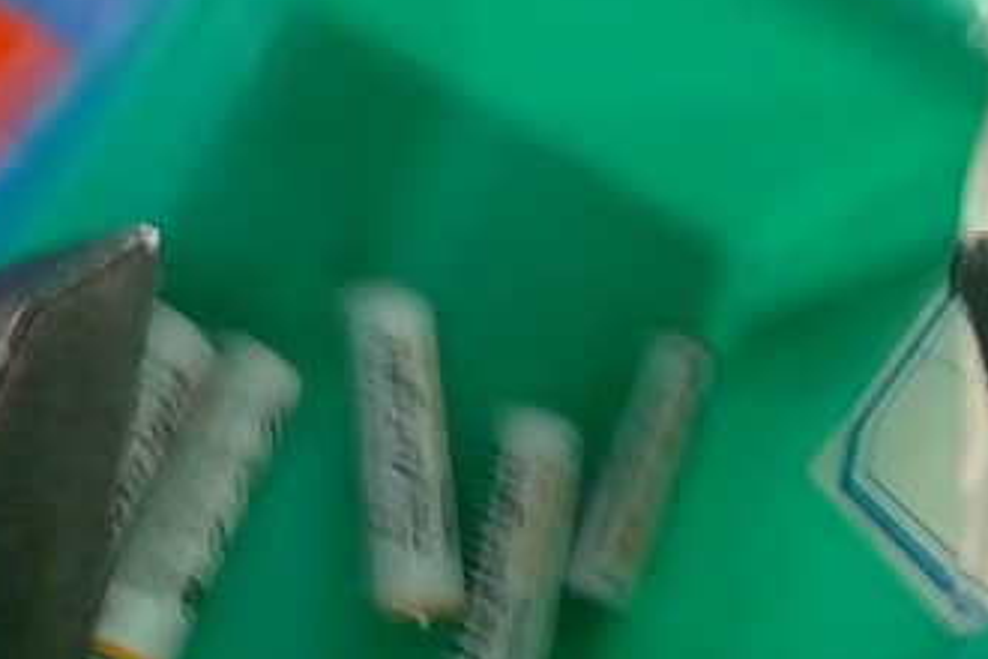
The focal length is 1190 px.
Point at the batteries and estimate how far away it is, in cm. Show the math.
Location: (408, 447)
Opposite edges: (384, 284), (420, 623)
Size in the image = sqrt((420 - 384)**2 + (623 - 284)**2) = 341 px
Real size ~ 5.6 cm
Depth = focal length * real size / size in the image = 1190 * 5.6 / 341 = 19.5 cm
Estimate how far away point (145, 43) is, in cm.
12.2
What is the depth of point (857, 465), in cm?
16.6
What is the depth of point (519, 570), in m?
0.19
